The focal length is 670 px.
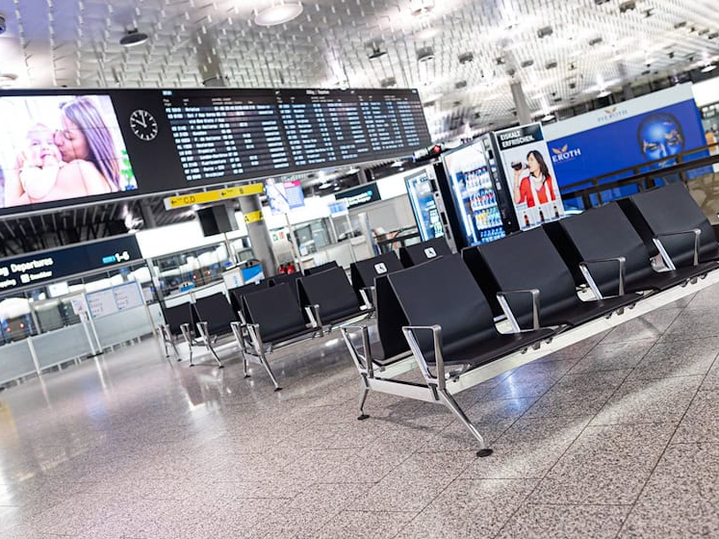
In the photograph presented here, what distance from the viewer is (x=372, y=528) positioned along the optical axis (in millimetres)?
2556

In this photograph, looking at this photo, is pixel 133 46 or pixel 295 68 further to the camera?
pixel 295 68

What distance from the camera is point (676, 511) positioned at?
2.08 m

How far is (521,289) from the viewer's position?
3.98 m

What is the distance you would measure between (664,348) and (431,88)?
12.8 m

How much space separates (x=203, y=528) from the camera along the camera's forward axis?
305 cm

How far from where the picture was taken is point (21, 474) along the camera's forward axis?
17.4ft

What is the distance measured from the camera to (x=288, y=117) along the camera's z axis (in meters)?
8.91

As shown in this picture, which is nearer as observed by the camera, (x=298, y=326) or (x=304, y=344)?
(x=298, y=326)

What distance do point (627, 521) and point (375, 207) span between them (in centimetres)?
1808

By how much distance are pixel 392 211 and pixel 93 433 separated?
14.2m

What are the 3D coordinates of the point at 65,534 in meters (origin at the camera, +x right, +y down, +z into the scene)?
(-1.53, 1.38, 3.52)

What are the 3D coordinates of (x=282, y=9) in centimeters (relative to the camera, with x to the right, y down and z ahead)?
(-78, -263, 679)

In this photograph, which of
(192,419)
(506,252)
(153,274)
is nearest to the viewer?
(506,252)

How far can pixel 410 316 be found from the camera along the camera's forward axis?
3.61m

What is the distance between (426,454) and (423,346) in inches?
26.4

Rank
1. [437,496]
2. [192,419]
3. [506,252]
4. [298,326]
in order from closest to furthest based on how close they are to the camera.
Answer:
[437,496] → [506,252] → [192,419] → [298,326]

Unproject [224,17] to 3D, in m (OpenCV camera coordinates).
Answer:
(-1.59, -2.96, 7.94)

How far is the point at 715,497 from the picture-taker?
6.86 feet

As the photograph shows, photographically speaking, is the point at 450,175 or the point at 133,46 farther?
the point at 450,175

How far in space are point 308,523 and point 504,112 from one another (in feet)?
77.2

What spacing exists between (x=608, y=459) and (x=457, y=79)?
14241mm

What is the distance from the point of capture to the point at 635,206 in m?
4.48
